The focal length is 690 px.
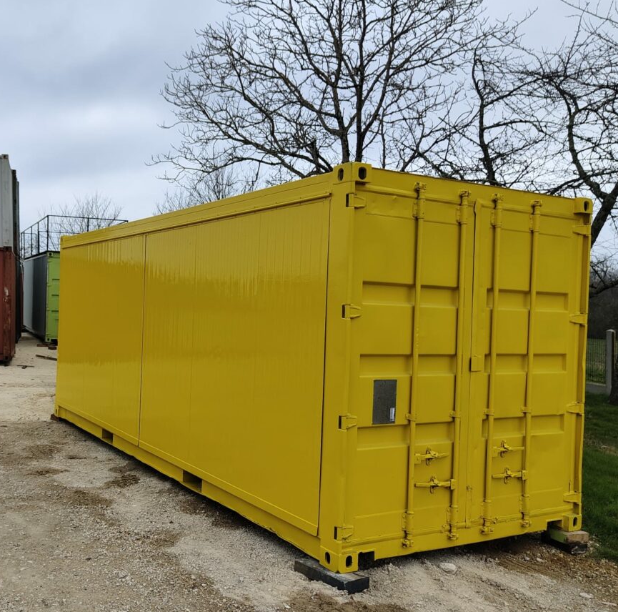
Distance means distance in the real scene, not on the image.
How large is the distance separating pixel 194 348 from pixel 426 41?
27.3 feet

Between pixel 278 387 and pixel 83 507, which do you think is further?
pixel 83 507

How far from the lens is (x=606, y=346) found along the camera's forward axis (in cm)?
1434

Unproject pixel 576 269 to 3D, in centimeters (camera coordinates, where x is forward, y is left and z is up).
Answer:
(529, -203, 27)

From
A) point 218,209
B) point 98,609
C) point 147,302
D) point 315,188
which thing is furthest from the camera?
point 147,302

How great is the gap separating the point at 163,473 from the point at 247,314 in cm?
225

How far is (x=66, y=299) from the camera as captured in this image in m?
9.37

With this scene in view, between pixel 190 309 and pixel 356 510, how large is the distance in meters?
2.59

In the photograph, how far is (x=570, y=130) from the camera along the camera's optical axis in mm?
10120

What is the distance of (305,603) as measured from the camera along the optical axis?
158 inches

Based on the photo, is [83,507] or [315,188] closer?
[315,188]

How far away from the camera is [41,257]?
22847mm

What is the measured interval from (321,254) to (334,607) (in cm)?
214

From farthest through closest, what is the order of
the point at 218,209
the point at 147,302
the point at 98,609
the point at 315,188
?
the point at 147,302
the point at 218,209
the point at 315,188
the point at 98,609

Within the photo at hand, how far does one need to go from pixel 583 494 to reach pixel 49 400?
8559 millimetres

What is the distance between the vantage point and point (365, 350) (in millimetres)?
4325

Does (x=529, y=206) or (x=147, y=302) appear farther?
(x=147, y=302)

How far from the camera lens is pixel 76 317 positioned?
29.4 feet

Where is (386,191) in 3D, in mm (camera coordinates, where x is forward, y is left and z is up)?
(4386, -487, 724)

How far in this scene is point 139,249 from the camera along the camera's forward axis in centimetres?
718

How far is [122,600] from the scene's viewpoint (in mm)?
3970

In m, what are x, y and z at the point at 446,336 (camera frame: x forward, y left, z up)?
(4.66, -0.92, -0.20)

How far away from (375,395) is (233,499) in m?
1.73
